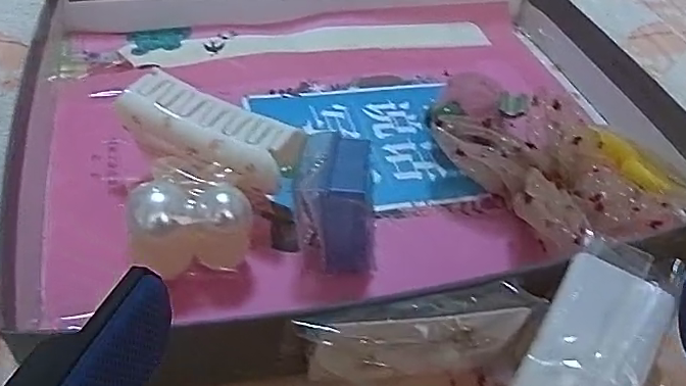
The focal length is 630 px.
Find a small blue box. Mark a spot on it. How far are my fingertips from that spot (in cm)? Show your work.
Where the fingertips would meet: at (419, 267), depth ~ 13.1 cm
Small blue box: at (333, 169), depth ~ 21.1 cm
Forward = object depth - fingertip depth = 21.1 - 13.1 = 8.0 cm
Right of the fingertips ~ -2.9 cm
Down from the fingertips ~ -1.3 cm
Distance = sqrt(forward**2 + right**2 + down**2) = sqrt(8.0**2 + (-2.9)**2 + (-1.3)**2) = 8.6 cm
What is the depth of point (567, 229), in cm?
22.3
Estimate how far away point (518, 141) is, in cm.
27.5
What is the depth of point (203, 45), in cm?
33.1
